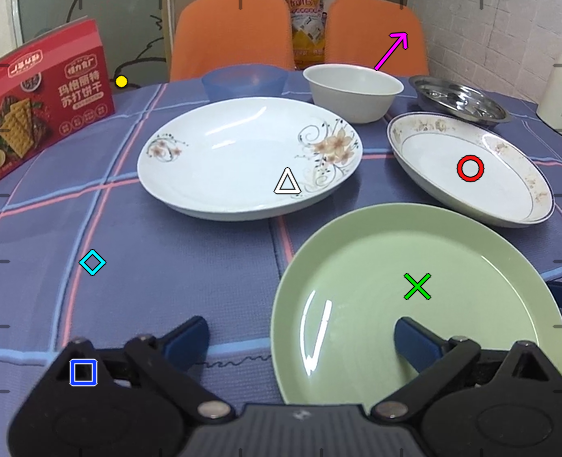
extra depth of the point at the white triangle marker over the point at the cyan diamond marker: 2.1 inches
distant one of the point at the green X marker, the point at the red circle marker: The point at the red circle marker
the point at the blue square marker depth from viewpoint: 2.9 inches
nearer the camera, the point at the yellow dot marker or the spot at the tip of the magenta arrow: The spot at the tip of the magenta arrow
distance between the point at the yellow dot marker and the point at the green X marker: 60.6 inches
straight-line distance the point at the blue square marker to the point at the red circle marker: 12.9 inches
